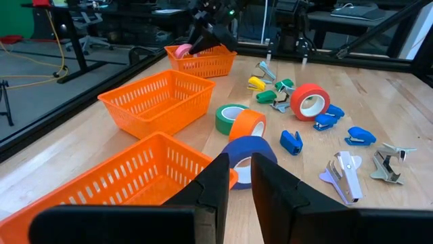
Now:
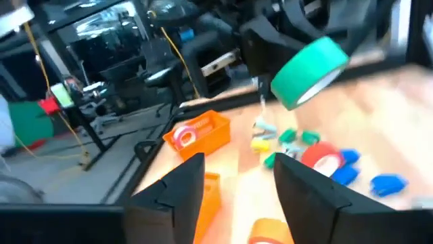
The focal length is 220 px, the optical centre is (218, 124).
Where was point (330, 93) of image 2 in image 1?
[333, 70]
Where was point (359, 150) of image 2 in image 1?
[343, 110]
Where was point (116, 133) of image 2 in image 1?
[103, 59]
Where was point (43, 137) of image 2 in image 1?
[20, 35]
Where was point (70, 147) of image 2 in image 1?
[48, 55]
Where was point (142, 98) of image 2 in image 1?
[140, 36]
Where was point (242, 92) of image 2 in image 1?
[251, 44]
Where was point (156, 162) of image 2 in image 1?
[149, 70]
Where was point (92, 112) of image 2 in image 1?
[83, 28]
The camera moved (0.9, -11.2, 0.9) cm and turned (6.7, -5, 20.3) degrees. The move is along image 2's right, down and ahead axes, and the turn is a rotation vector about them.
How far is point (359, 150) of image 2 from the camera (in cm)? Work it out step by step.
Same point in image 1: (343, 110)
Lens distortion: small
Corrected for the turn = (343, 110) rotated by (-6.7, 5, -20.3) degrees = (359, 87)
Shift in y = 87 − 150 = -63 px
Pixels from centre = 87 − 124 = -37 px
Depth = (focal length × move down − pixels from centre × move ahead) ÷ shift = (220 × (-11.2) − (-37) × 0.9) ÷ (-63) = (-2464 − (-33.3)) ÷ (-63) = -2430.7 ÷ (-63) = 38.6 cm
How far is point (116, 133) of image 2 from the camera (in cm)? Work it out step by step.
Same point in image 1: (103, 59)
Lens distortion: small
Corrected for the turn = (103, 59) rotated by (-6.7, 5, -20.3) degrees = (118, 125)
Shift in y = 125 − 133 = -8 px, too small to triangulate
Estimated depth ≈ 337.8 cm
